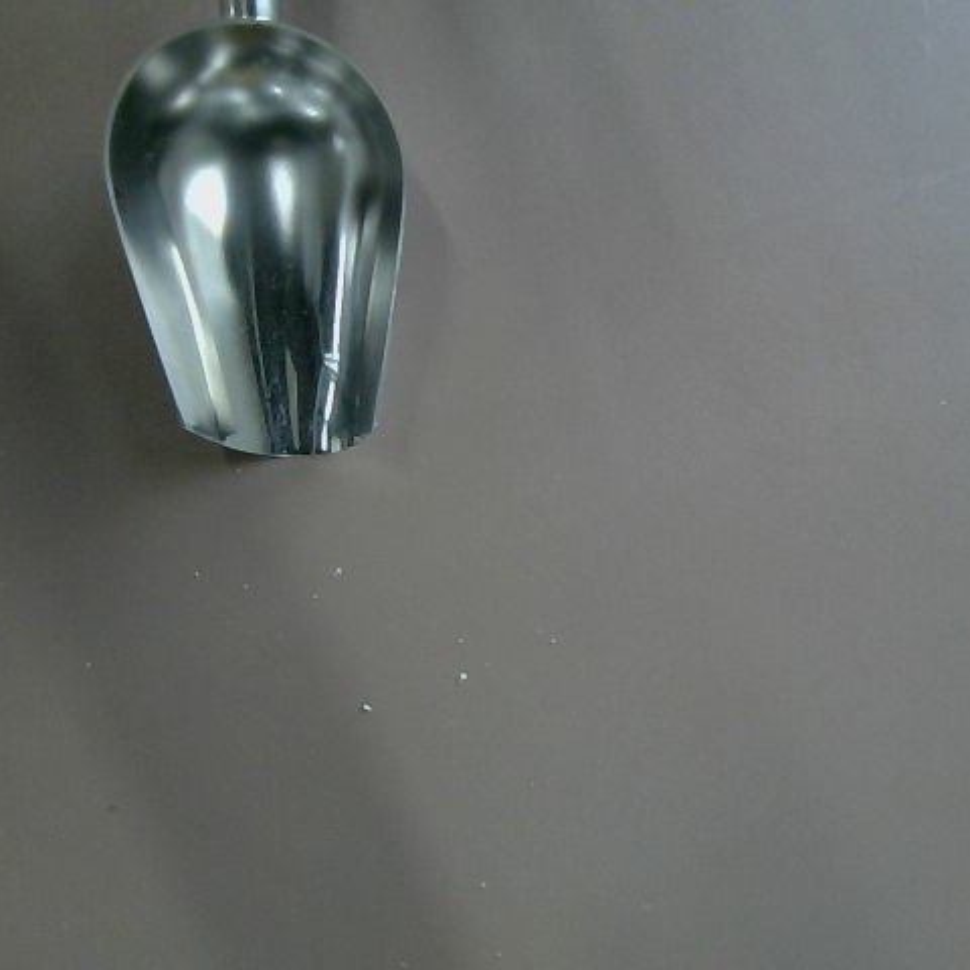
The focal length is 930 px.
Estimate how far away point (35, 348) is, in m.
0.349
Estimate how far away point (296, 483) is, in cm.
36.2
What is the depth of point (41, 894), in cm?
36.6
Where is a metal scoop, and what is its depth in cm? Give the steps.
Location: (255, 152)
Endpoints: (120, 227), (401, 227)
Span in the image = 401 - 120 = 281 px
True span ≈ 9.3 cm
Depth = focal length · true span / span in the image = 930 · 9.3 / 281 = 30.8 cm
